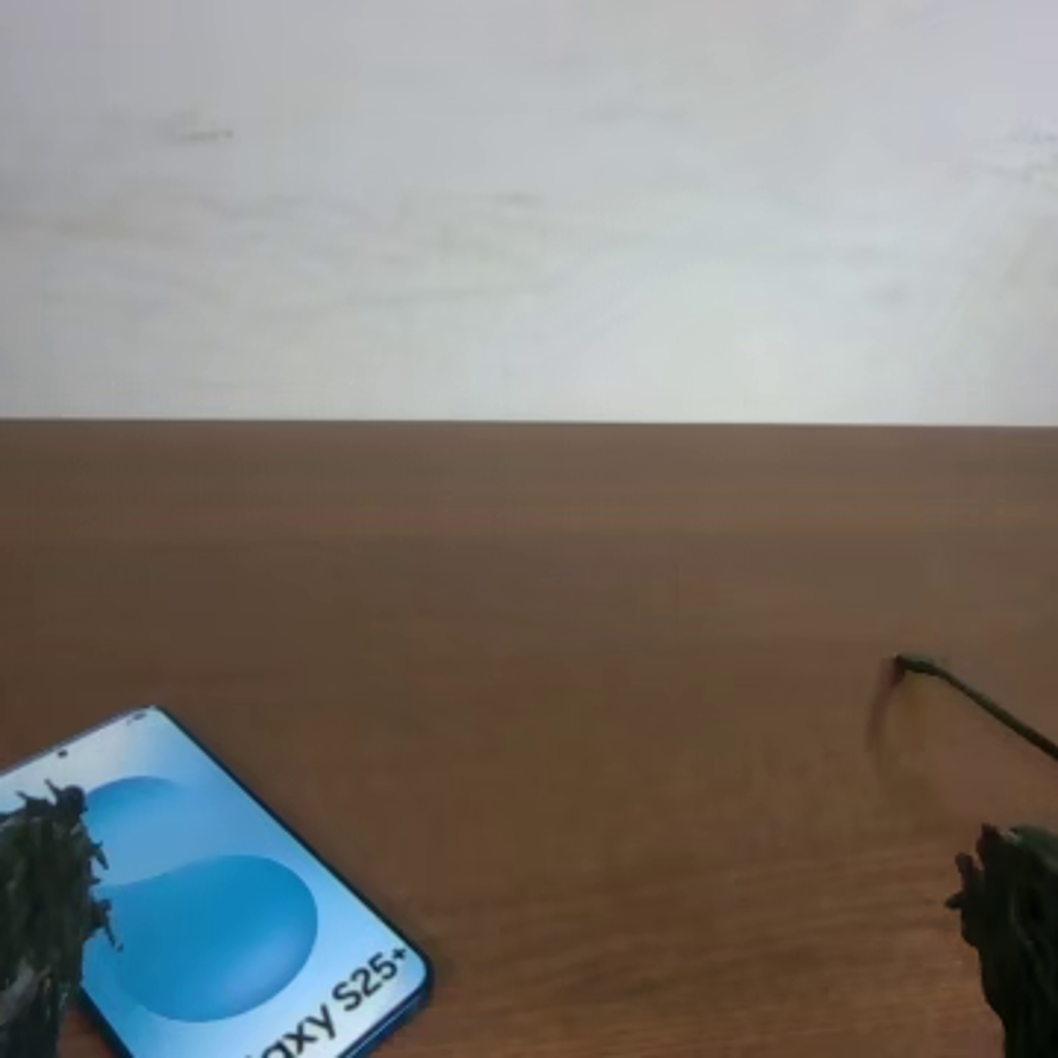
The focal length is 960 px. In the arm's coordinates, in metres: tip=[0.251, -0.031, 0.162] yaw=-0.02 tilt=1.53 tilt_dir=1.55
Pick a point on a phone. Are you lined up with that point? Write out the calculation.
Phone: pixel (257, 968)
Going straight down, the gripper lands: below the image
Offset right in the image ≈ -0.069 m
Offset up in the image ≈ 0.111 m
Image right, in the arm's axes = (cos(yaw), sin(yaw)) = (cos(-0.02), sin(-0.02)) = (1.000, -0.020)
Image up, in the arm's axes = (-sin(yaw), cos(yaw)) = (0.020, 1.000)
Move = offset right × image right + offset up × image up = -0.069 × (1.000, -0.020) + 0.111 × (0.020, 1.000) = (-0.067, 0.112) m
Target = tip + move = (0.251, -0.031) + (-0.067, 0.112) = (0.184, 0.081) m
Length of the move = √((-0.067)² + 0.112²) = 0.131 m
Lined up (within 0.02 m)? 0.131 ≥ 0.02, so no
